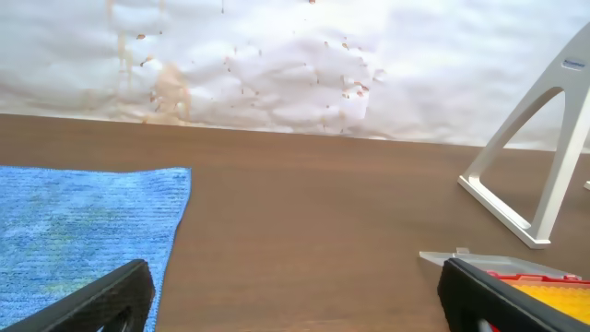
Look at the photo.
For the tool tip to get to the tip box seen at (x=545, y=288), move it 0.216 metres right, 0.135 metres down and 0.127 metres forward.
To line up with the cloth seen at (x=83, y=230), the gripper must shift left.
Moving straight along its axis, the tool tip reaches the level of the cloth seen at (x=83, y=230) after 0.167 metres.
